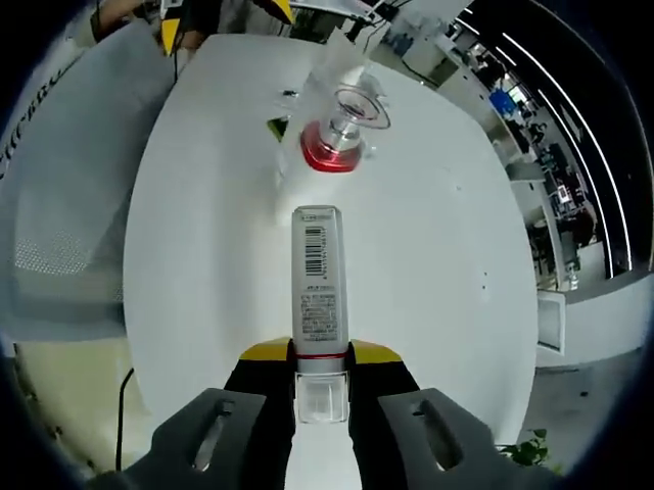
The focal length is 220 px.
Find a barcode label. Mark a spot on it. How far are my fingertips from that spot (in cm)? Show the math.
Where the fingertips would meet: pixel (340, 334), depth: about 12.8 cm
Barcode label: pixel (314, 234), depth: about 11.7 cm
Forward = object depth - fingertip depth = 11.7 - 12.8 = -1.1 cm
Right of the fingertips: about -1.6 cm
Down from the fingertips: about -6.2 cm
Distance = sqrt(forward^2 + right^2 + down^2) = sqrt((-1.1)^2 + (-1.6)^2 + (-6.2)^2) = 6.5 cm
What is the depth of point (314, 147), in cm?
12.9
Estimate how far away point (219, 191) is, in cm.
22.6
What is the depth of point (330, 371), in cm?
9.6
